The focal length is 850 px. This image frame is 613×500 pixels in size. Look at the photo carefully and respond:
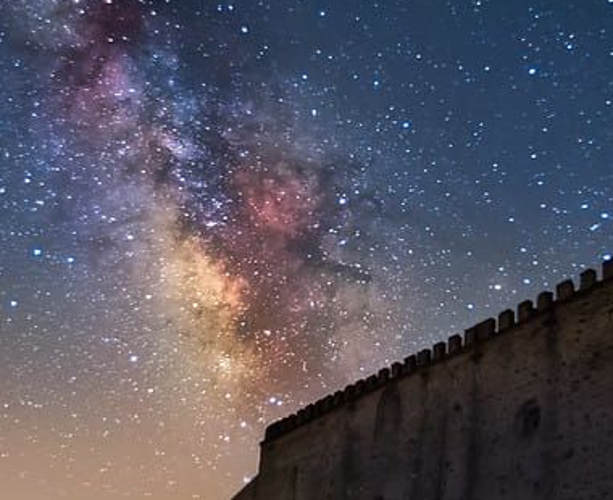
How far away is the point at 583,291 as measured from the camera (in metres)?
17.2

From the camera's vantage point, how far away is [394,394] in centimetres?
2415

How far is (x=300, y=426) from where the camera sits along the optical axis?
97.9 feet

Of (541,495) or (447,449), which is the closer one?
(541,495)

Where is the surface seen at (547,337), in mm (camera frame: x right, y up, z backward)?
(5097, -1853, -18051)

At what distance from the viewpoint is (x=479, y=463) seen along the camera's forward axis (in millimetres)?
19471

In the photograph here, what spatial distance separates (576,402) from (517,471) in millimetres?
2251

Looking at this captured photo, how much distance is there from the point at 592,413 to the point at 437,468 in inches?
230

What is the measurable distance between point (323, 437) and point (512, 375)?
10306 mm

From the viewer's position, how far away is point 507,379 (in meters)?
19.2

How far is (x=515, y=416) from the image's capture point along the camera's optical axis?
18.6m

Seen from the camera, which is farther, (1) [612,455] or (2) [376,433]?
(2) [376,433]

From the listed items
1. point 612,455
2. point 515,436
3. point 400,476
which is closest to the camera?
point 612,455

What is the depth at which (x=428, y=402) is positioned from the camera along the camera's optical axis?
22.4 meters

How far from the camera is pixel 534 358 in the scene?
1833 centimetres

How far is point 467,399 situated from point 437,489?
2.31 metres

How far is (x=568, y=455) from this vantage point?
652 inches

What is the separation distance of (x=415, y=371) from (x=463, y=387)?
2.60m

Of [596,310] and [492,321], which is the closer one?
[596,310]

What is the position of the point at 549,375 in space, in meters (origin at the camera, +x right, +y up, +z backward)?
(5.02, -2.57, -17.70)

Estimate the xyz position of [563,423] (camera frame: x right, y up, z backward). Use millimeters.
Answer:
(5062, -3398, -16922)

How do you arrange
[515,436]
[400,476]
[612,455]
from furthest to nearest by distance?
1. [400,476]
2. [515,436]
3. [612,455]

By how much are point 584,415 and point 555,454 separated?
108 cm
